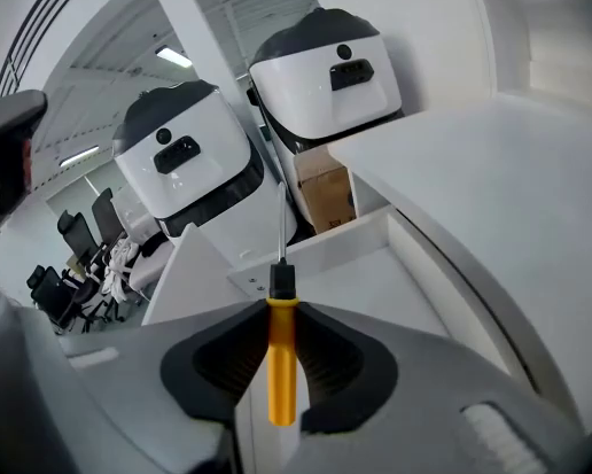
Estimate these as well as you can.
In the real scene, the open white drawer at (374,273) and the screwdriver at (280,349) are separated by 22.5 centimeters, point to point.
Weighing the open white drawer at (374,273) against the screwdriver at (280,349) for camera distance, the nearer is the screwdriver.
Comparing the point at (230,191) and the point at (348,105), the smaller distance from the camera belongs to the point at (348,105).
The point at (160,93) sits 34.6 centimeters from the camera.
